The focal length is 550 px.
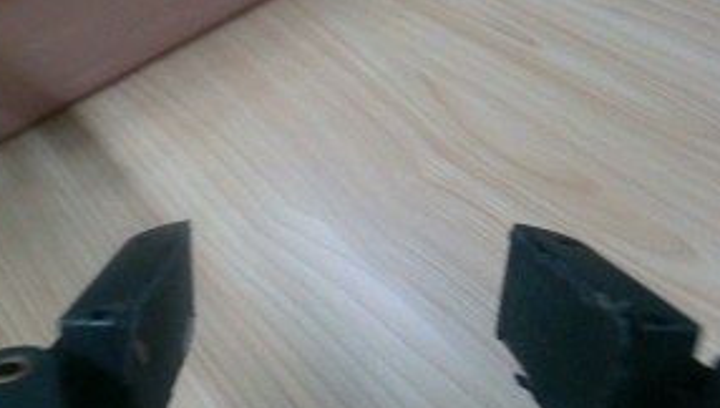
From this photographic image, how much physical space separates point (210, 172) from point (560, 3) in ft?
0.696

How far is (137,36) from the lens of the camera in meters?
0.277

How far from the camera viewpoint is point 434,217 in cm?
22.8

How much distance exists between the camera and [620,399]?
0.243 ft

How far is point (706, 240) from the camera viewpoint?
221 millimetres

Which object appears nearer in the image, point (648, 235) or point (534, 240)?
point (534, 240)

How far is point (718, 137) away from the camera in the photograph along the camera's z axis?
0.836ft

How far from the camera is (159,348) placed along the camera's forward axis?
76mm

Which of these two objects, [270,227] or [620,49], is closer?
[270,227]

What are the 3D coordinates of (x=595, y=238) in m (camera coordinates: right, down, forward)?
(0.089, 0.014, 0.222)

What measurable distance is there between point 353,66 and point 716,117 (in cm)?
16.4

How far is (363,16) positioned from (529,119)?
0.374 ft

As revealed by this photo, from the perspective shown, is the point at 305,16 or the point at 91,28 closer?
the point at 91,28

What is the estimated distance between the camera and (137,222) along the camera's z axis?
0.227 meters

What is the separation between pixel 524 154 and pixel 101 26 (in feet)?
0.679

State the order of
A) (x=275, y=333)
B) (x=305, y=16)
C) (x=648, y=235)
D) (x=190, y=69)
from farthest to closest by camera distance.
(x=305, y=16)
(x=190, y=69)
(x=648, y=235)
(x=275, y=333)

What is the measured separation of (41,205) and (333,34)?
175mm

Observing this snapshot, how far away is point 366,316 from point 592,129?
0.137 meters

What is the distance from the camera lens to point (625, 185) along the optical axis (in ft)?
0.782

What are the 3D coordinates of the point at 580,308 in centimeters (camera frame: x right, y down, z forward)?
(3.1, 1.5, 8.1)

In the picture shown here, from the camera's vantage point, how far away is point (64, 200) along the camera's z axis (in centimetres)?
23.6

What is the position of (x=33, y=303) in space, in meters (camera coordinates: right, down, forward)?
(-0.130, 0.039, 0.202)

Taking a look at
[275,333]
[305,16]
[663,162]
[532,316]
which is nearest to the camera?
[532,316]
